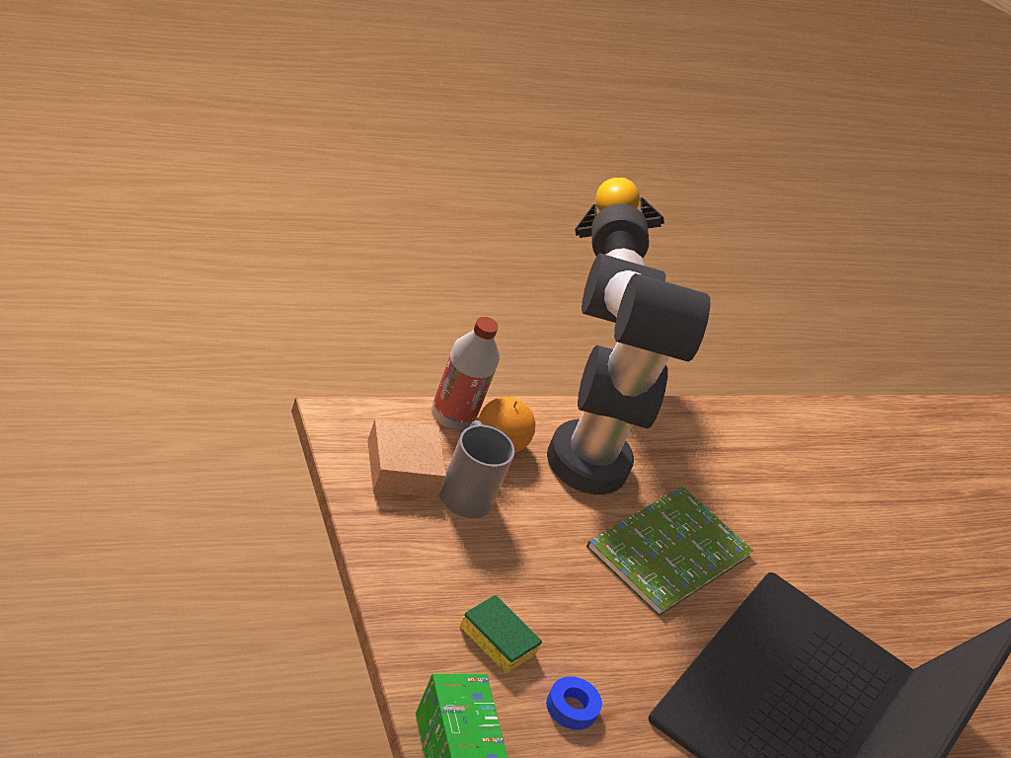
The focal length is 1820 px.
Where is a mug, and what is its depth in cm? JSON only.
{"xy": [477, 471], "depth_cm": 230.4}
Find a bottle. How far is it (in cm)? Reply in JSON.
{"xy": [467, 376], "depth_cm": 240.9}
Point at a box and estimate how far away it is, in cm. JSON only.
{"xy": [406, 458], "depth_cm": 234.5}
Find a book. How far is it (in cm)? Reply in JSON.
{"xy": [669, 550], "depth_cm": 240.6}
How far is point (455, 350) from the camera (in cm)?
240.8
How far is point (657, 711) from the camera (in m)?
2.199
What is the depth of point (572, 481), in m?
2.446
